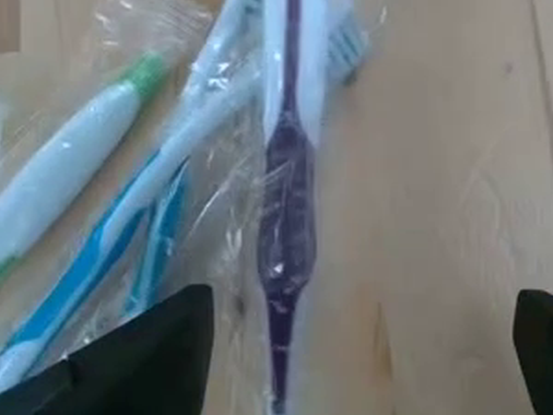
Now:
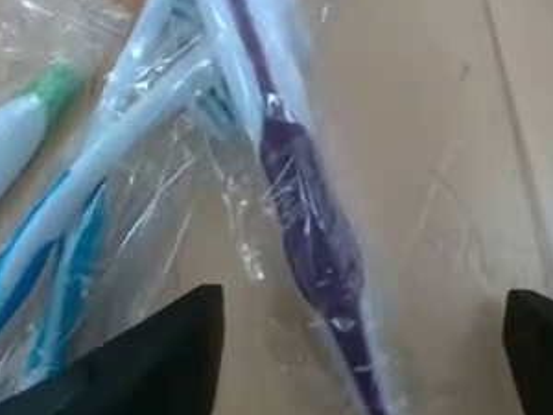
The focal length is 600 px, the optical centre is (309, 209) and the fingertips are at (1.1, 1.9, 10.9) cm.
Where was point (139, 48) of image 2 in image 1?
[218, 43]
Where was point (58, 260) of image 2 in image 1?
[150, 224]
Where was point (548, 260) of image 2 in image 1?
out of view
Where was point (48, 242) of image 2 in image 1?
[141, 209]
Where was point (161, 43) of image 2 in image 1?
[238, 39]
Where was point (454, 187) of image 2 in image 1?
[491, 177]
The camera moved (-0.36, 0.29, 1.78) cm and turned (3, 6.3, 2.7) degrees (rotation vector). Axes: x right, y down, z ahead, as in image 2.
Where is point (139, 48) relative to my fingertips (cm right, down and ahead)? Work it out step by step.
In image 1: (218, 43)
Lens distortion: small
Corrected for the turn = (218, 43) rotated by (-3, -6.3, -2.7) degrees = (144, 79)
Disparity in y = 79 - 48 = 31 px
Pixels from centre = 79 - 209 = -130 px
Depth = (focal length * move down - pixels from centre * move ahead) / disparity = (600 * 0.29 - (-130) * 1.78) / 31 = (174 - (-231.4)) / 31 = 405.4 / 31 = 13.1 cm
Right of the camera = (x - centre x) * depth / focal length = (139 - 309) * 13.1 / 600 = -3.7 cm
Down from the camera = (y - centre y) * depth / focal length = (48 - 209) * 13.1 / 600 = -3.5 cm
From the fingertips = (right, down, depth) - fingertips = (-3.7, -3.5, 13.1) - (1.1, 1.9, 10.9) = (-4.8, -5.4, 2.2) cm
Is that point where the fingertips would close? no
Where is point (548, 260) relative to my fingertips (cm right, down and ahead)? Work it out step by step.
In image 1: out of view, so can't triangulate
Depth ~ 11.6 cm
Right of the camera = (x - centre x) * depth / focal length = (548 - 309) * 11.6 / 600 = 4.6 cm
Down from the camera = (y - centre y) * depth / focal length = (260 - 209) * 11.6 / 600 = 1.0 cm
From the fingertips = (right, down, depth) - fingertips = (4.6, 1.0, 11.6) - (1.1, 1.9, 10.9) = (3.5, -0.9, 0.7) cm
Is that point where the fingertips would close? maybe
